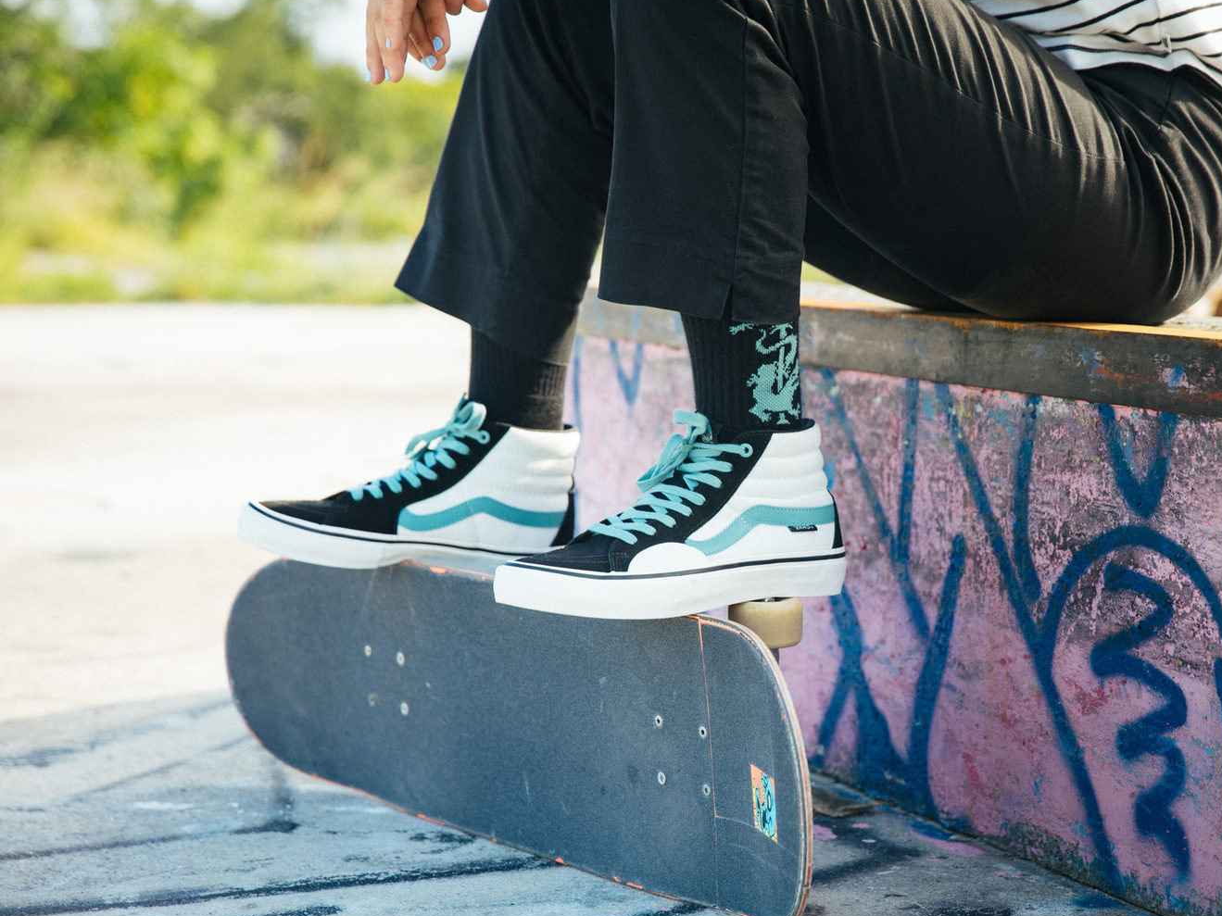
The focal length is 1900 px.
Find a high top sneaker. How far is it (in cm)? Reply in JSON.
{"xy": [699, 532], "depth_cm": 138.5}
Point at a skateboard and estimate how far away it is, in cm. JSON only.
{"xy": [535, 728], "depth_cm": 154.1}
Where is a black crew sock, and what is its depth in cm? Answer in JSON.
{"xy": [746, 371], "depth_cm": 140.0}
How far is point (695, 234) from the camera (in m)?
1.336
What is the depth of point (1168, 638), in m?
1.415
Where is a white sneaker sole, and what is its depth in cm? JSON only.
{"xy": [663, 588], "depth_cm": 135.7}
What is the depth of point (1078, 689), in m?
1.485
